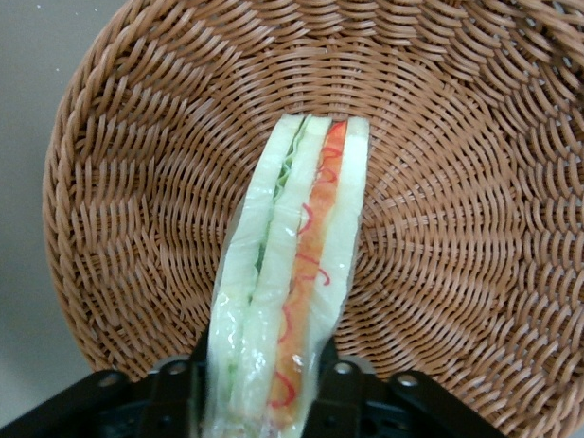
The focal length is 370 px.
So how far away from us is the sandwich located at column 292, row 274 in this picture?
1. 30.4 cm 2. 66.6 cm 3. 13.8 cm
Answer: 3
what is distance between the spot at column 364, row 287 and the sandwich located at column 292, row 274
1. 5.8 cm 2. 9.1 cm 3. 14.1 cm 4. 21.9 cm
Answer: 2
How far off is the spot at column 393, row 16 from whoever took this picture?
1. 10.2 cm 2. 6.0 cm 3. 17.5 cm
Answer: 3
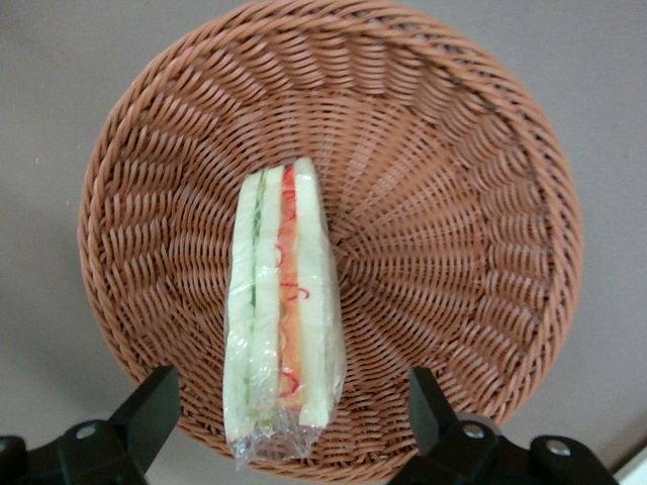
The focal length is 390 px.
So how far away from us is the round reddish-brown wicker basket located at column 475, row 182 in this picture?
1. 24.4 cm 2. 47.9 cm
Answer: 1
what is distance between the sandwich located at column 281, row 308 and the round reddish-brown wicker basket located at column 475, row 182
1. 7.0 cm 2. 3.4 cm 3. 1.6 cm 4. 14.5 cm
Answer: 4
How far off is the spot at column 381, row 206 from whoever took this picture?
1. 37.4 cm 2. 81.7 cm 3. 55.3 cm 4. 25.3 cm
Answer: 4
